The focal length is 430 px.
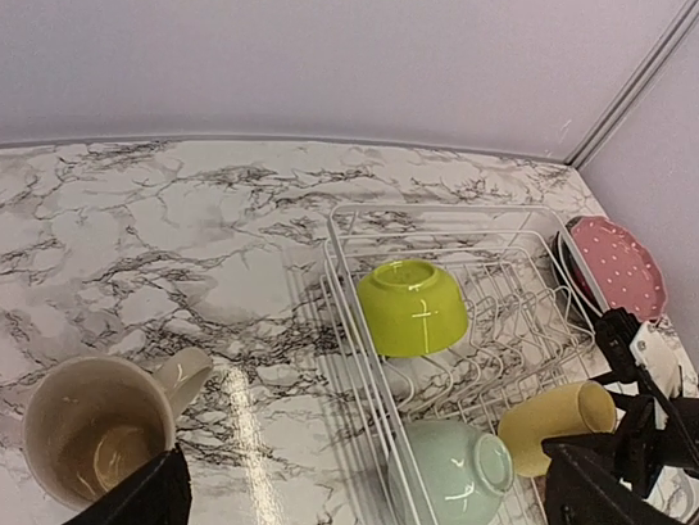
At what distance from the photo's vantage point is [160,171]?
49.1 cm

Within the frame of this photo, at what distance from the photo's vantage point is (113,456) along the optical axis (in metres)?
0.30

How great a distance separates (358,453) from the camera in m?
0.37

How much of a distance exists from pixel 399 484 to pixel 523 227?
481mm

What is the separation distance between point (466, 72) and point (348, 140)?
0.703ft

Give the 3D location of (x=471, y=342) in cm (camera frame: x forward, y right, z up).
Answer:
(48.9, 14.2, -9.4)

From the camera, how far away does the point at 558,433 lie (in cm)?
32.9

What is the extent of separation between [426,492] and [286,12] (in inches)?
20.31

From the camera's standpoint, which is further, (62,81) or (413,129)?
(413,129)

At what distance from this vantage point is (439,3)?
49.5cm

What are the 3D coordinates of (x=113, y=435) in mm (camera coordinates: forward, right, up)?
(303, -195, -143)

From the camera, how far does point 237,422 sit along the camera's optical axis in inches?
14.06

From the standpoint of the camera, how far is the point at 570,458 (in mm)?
81

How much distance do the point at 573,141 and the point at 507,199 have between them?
0.31 meters

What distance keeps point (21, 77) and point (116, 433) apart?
1.408ft

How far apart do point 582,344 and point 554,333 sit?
5.5 centimetres

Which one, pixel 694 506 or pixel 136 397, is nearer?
pixel 136 397

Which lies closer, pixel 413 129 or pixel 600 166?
pixel 413 129

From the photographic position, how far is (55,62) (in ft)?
1.31

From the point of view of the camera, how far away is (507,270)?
58.1cm

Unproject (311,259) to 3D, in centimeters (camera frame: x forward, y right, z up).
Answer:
(48.7, -4.3, 0.3)

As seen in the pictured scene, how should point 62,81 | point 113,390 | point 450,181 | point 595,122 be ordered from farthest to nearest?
point 595,122, point 450,181, point 62,81, point 113,390

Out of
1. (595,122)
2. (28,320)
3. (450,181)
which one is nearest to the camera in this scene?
(28,320)
